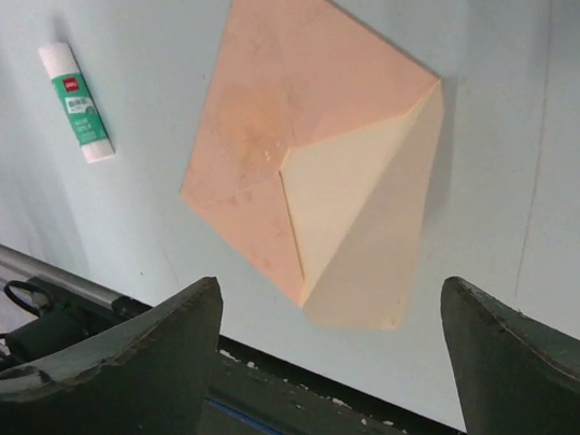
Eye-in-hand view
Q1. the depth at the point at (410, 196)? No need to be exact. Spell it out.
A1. Twenty-one centimetres

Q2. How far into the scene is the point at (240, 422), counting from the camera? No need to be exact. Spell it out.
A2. Thirty-seven centimetres

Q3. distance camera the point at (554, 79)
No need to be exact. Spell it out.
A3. Sixteen centimetres

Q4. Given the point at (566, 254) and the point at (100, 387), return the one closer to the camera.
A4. The point at (100, 387)

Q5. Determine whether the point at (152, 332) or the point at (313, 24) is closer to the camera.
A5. The point at (152, 332)

